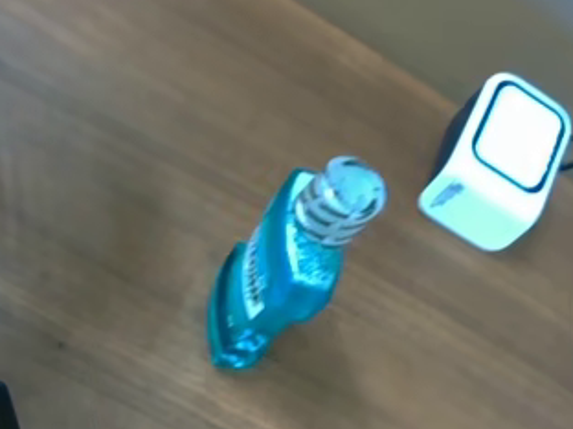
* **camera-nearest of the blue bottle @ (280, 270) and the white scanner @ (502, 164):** The blue bottle.
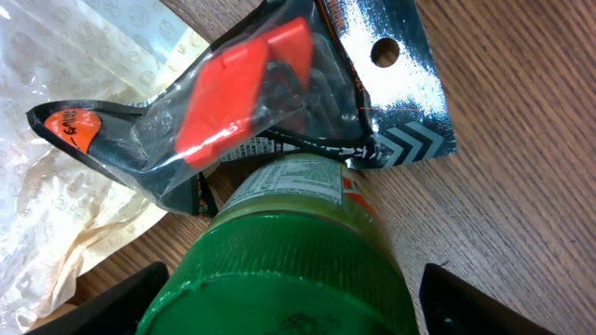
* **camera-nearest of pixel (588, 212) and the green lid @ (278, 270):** The green lid @ (278, 270).
